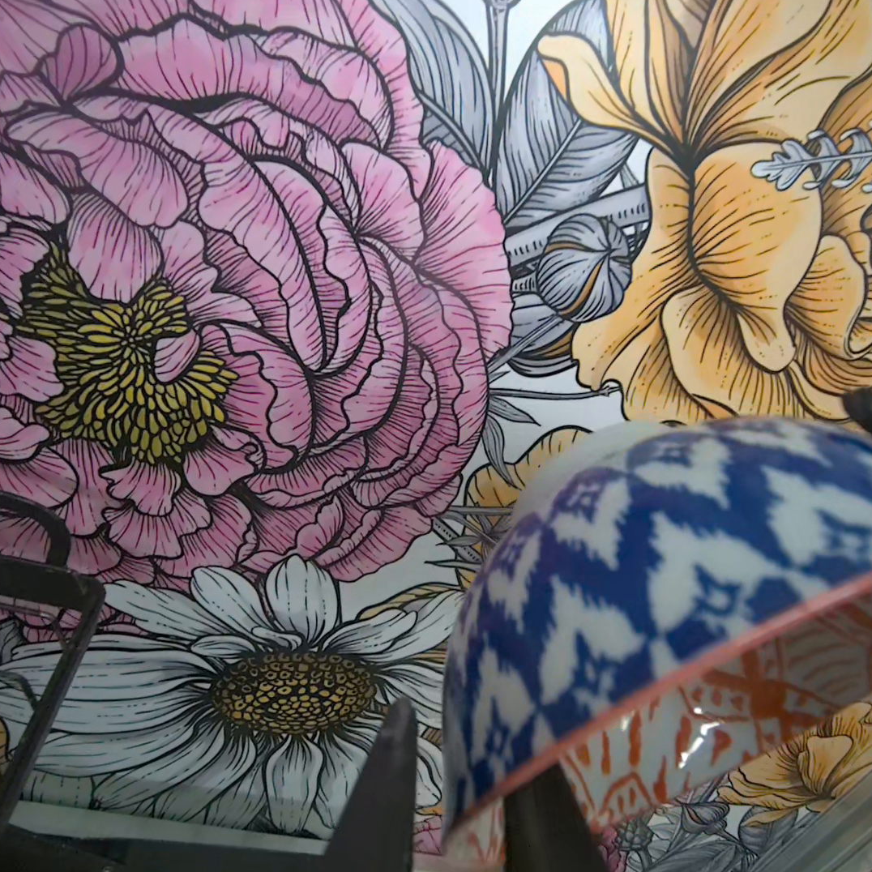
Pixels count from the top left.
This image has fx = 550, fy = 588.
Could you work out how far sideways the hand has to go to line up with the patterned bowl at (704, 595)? 3.0cm to the right
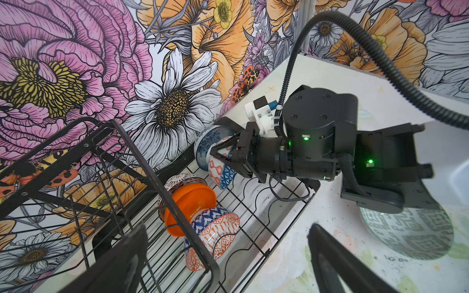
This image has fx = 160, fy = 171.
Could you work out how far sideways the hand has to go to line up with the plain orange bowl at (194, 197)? 6.7cm to the left
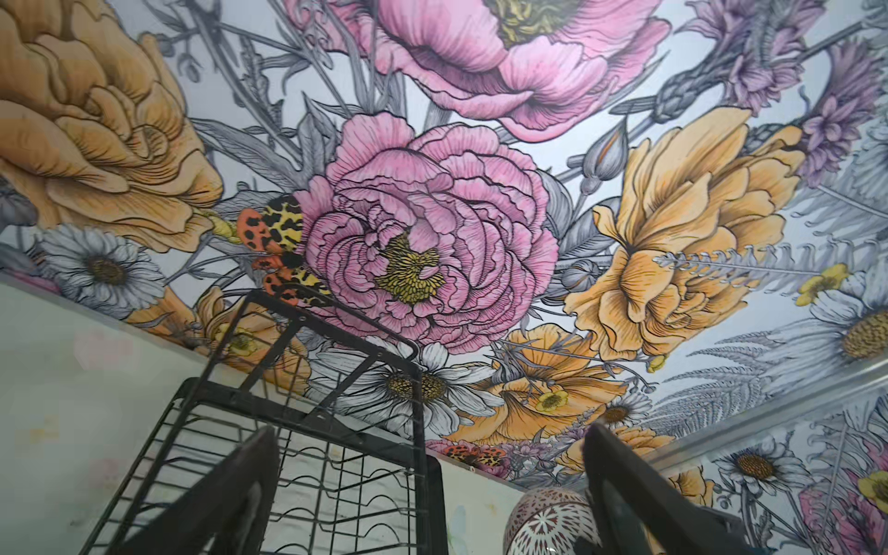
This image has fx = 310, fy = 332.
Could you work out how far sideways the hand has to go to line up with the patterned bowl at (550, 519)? 12.7cm to the right
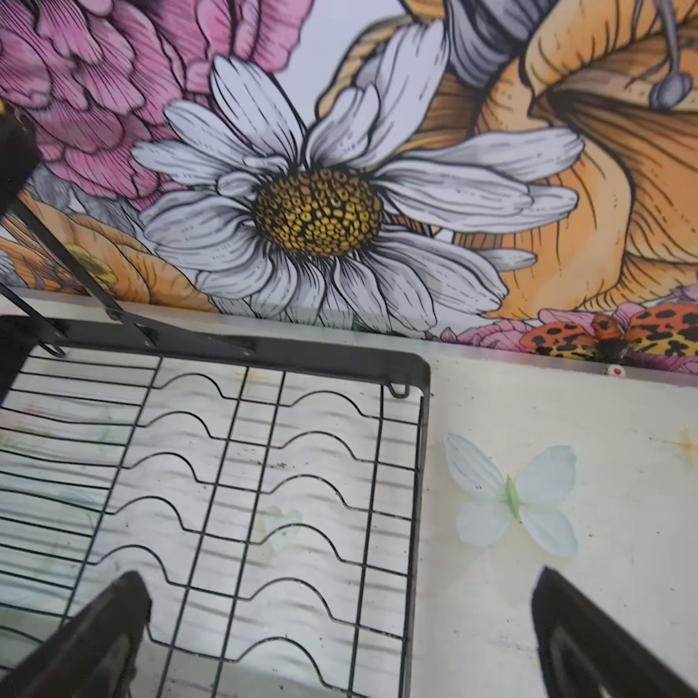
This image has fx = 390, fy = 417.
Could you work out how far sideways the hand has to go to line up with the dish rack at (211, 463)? 10.3cm to the left
